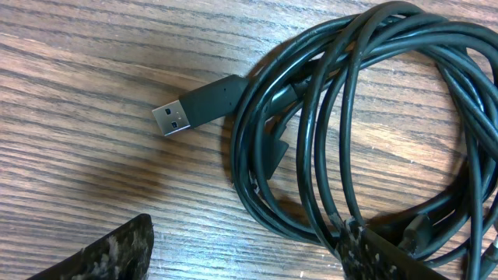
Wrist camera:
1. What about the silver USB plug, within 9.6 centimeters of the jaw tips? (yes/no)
Yes
